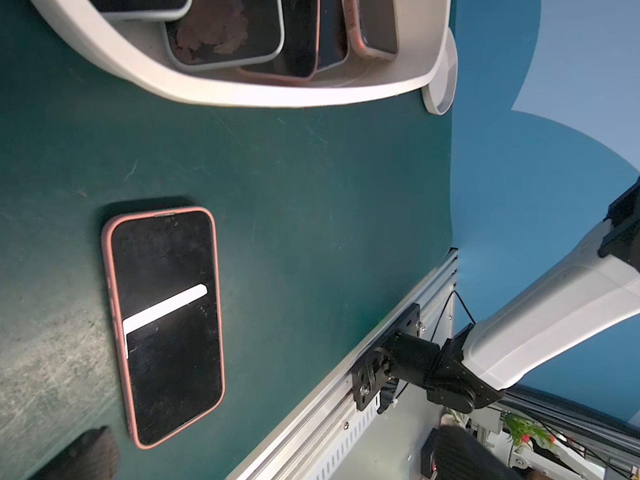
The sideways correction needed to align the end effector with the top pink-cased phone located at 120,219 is 91 millimetres left.
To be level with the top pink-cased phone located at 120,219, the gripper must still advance 114 millimetres.
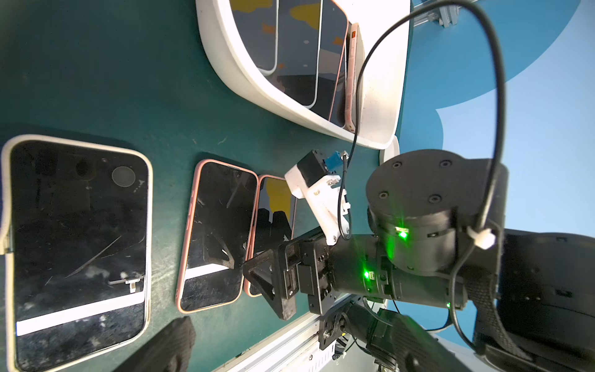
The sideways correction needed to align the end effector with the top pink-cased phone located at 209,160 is 85 millimetres left.
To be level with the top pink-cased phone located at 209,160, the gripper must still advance 141 millimetres.
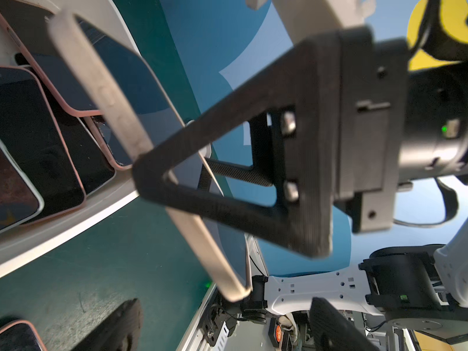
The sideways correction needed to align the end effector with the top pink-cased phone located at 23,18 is 226 millimetres left.
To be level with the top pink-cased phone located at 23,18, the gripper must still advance 212 millimetres.
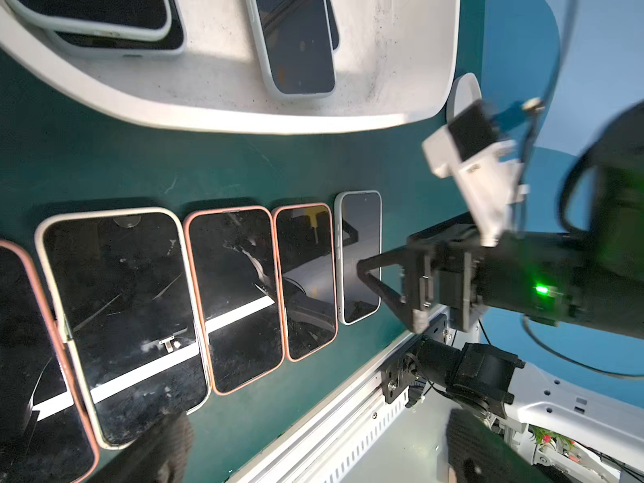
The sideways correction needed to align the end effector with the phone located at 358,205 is 45 millimetres right.
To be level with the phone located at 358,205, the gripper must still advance 250 millimetres.
